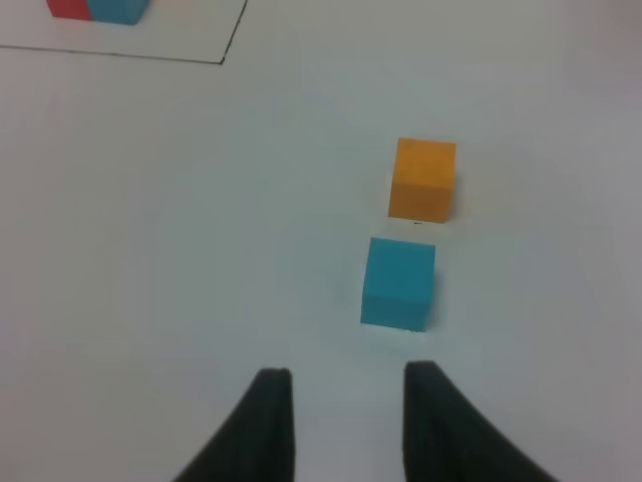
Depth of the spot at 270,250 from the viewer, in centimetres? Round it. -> Roughly 42 centimetres.
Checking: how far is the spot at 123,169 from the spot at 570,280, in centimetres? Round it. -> The distance is about 33 centimetres.
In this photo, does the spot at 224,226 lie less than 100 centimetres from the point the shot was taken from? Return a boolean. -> true
